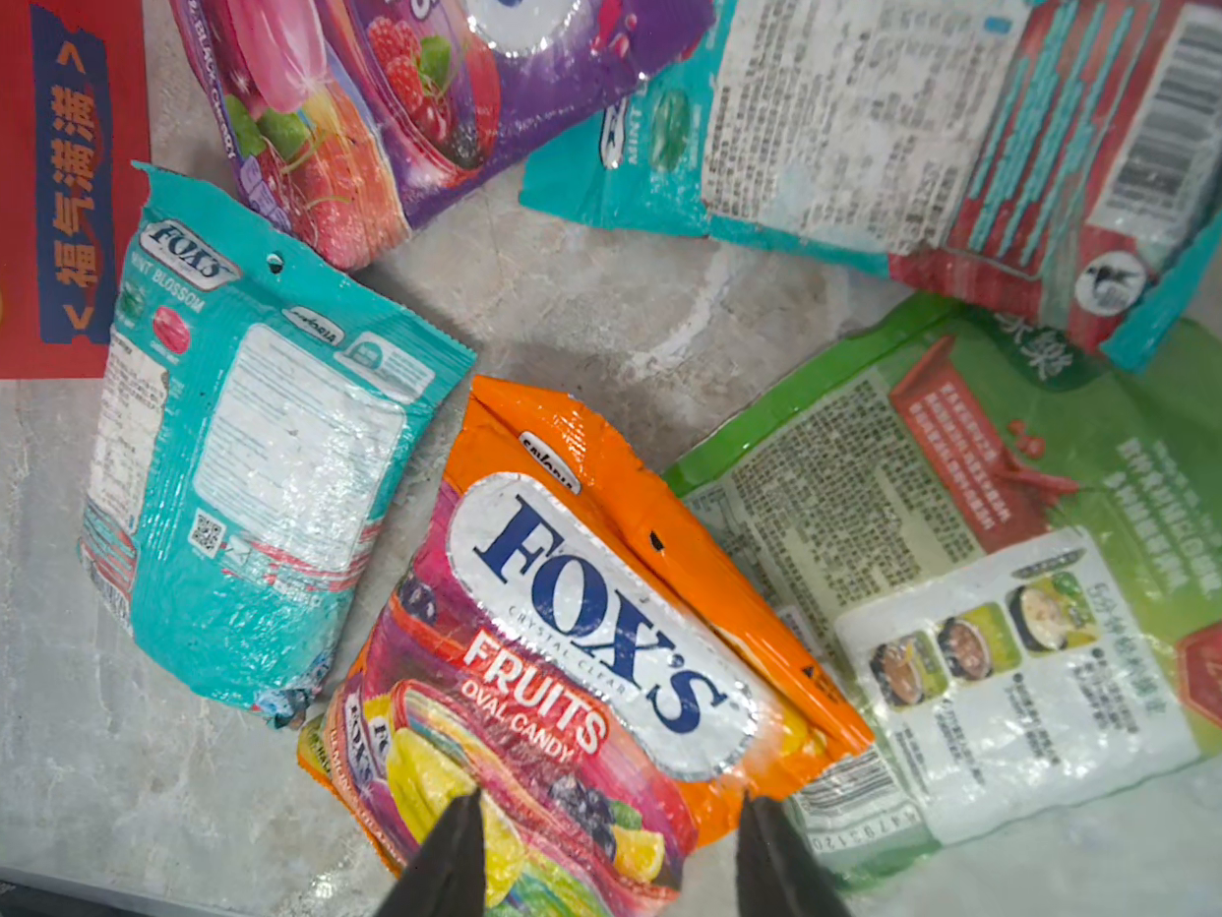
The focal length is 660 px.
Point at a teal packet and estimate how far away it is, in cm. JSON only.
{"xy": [278, 385], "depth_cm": 20.2}
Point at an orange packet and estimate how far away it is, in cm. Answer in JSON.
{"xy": [580, 671], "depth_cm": 17.6}
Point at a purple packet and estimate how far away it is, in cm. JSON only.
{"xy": [416, 16], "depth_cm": 17.8}
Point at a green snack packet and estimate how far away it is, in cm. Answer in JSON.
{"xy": [1032, 532], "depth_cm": 15.7}
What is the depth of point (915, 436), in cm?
16.1
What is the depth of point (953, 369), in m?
0.158
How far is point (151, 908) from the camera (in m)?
0.307
